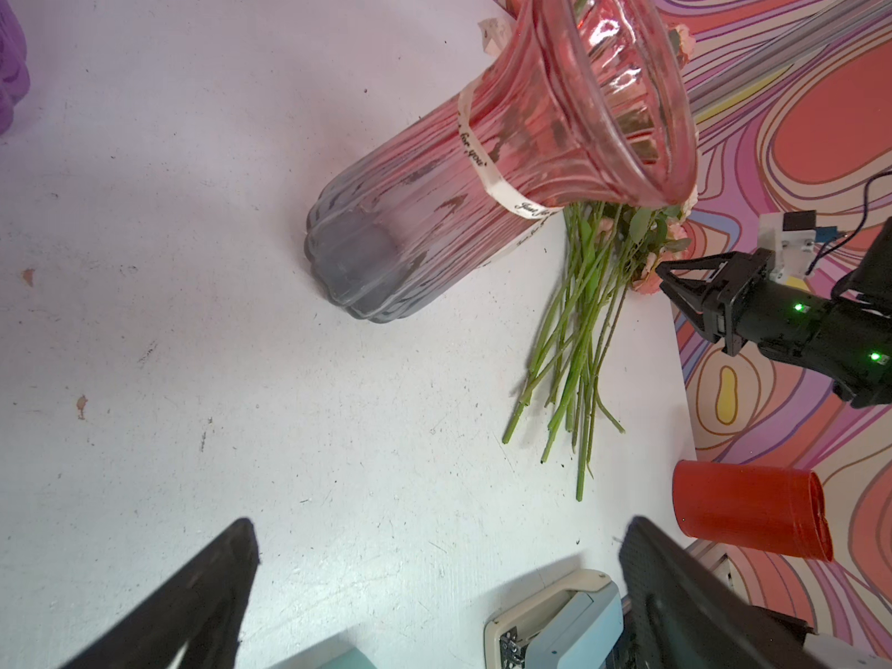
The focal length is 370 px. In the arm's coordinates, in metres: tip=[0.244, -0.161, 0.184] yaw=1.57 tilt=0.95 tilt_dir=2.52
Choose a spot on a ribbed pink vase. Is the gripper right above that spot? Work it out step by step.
Ribbed pink vase: at (578, 115)
Going straight down, the gripper lands at: (253, 481)
Error right in the image ≈ 0.026 m
Error up in the image ≈ 0.110 m
Image right, in the arm's axes = (cos(yaw), sin(yaw)) = (cos(1.57), sin(1.57)) = (0.001, 1.000)
Image up, in the arm's axes = (-sin(yaw), cos(yaw)) = (-1.000, 0.001)
Move = error right · image right + error up · image up = 0.026 · (0.001, 1.000) + 0.110 · (-1.000, 0.001) = (-0.110, 0.026) m
New position = tip + move = (0.244, -0.161) + (-0.110, 0.026) = (0.134, -0.135) m
Length of the move = √((-0.110)² + 0.026²) = 0.113 m
Lined up (within 0.02 m)? 0.113 ≥ 0.02, so no
